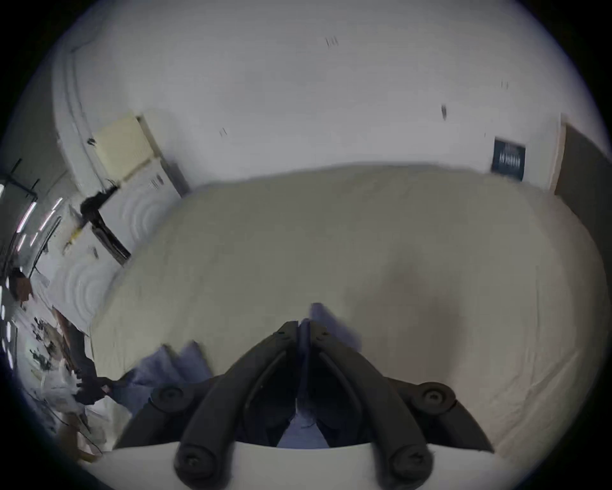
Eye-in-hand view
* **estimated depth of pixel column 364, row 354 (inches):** 8.1
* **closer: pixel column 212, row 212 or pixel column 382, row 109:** pixel column 382, row 109
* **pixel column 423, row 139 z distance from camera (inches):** 19.3
